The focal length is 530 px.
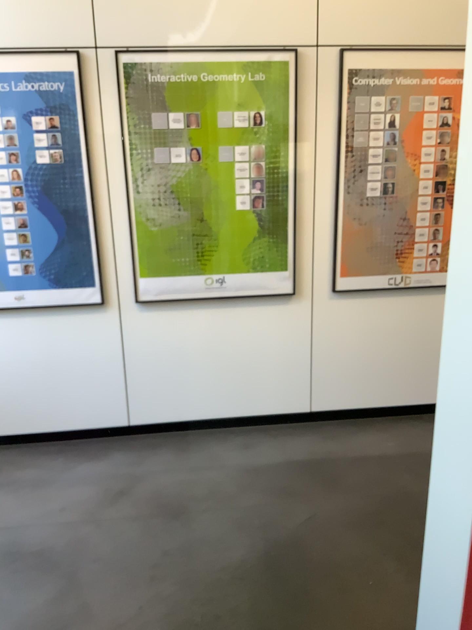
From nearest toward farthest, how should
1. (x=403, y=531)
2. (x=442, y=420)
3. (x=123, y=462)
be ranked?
1. (x=123, y=462)
2. (x=442, y=420)
3. (x=403, y=531)

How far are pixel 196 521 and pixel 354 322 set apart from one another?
4.81 ft

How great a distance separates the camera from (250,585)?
6.80ft

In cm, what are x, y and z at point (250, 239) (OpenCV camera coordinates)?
(9, -39, 295)

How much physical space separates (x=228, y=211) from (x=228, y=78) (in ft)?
2.22

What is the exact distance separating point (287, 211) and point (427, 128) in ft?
2.91

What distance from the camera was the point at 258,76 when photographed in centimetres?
275

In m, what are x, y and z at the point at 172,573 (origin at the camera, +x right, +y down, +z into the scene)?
(-0.25, 1.07, 2.13)

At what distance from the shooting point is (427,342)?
3.28m

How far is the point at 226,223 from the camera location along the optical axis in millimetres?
2914

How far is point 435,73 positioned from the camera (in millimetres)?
2816

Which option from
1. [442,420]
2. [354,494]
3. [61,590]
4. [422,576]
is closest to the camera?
[442,420]

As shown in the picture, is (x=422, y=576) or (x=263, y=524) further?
(x=263, y=524)

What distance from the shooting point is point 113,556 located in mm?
2223

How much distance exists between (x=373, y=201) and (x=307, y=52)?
0.87 m

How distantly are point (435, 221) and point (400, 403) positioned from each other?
1154mm

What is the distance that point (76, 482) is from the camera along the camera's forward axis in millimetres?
874

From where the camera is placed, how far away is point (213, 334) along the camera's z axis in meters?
3.06

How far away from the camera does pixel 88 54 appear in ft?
8.59

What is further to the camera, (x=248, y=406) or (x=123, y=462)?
(x=248, y=406)

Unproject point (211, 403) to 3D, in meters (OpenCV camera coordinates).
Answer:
(-0.14, 0.57, 3.14)

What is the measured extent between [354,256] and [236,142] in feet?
3.02

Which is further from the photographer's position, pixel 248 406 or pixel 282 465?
pixel 248 406
